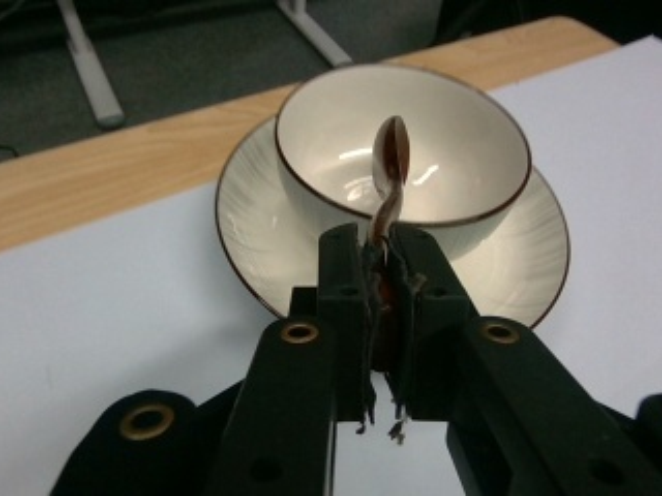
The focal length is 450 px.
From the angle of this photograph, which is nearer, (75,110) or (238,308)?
(238,308)

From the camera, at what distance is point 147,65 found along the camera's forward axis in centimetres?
145.4

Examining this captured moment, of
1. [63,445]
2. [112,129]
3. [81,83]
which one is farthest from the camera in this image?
[81,83]

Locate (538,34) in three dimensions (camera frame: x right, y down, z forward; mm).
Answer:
(222, -229, 476)

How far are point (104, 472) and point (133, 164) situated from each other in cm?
28.6

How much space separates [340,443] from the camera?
0.614 feet

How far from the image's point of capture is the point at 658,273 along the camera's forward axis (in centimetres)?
26.1

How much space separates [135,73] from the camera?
1421mm

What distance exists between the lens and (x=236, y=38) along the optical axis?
1.605m

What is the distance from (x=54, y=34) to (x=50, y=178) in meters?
1.598

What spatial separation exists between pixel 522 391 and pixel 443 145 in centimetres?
19.5

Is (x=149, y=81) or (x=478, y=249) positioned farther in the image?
(x=149, y=81)

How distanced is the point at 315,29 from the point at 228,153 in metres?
1.485

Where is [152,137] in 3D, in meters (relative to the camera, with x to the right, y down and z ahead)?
(-0.128, -0.079, 0.321)

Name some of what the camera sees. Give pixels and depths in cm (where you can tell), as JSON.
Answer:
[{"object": "cup", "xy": [474, 147], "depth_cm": 22.7}, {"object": "spoon", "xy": [389, 180]}]

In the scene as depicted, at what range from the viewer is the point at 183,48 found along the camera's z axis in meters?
1.530

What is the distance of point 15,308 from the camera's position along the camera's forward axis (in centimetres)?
21.0

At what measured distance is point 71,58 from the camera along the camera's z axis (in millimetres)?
1438
